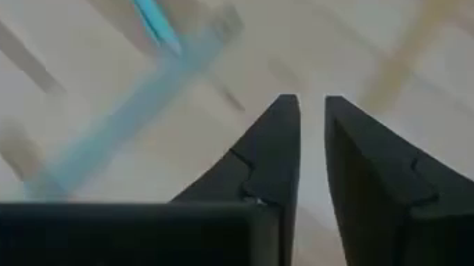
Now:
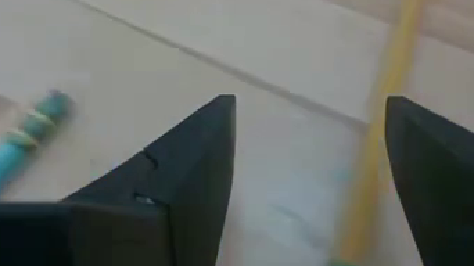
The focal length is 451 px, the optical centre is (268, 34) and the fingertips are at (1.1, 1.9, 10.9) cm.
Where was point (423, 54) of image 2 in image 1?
[437, 30]
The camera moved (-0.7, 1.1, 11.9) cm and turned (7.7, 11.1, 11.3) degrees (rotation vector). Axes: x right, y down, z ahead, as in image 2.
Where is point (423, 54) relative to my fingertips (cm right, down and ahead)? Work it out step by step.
In image 1: (437, 30)
Lens distortion: small
Without the rotation = (437, 30) rotated by (-7.7, -11.1, -11.3) degrees = (346, 66)
Disparity in x = 346 - 423 = -77 px
Pixels from centre = 346 - 268 = 78 px
Depth = (focal length × move right - pixels from centre × move ahead) / disparity = (451 × (-0.7) - 78 × 11.9) / (-77) = (-315.7 - 928.2) / (-77) = -1243.9 / (-77) = 16.2 cm
Right of the camera = (x - centre x) × depth / focal length = (423 - 268) × 16.2 / 451 = 5.6 cm
Down from the camera = (y - centre y) × depth / focal length = (54 - 34) × 16.2 / 451 = 0.7 cm
Offset = (right, down, depth) - fingertips = (5.6, 0.7, 16.2) - (1.1, 1.9, 10.9) = (4.5, -1.2, 5.3) cm
Between the fingers? no
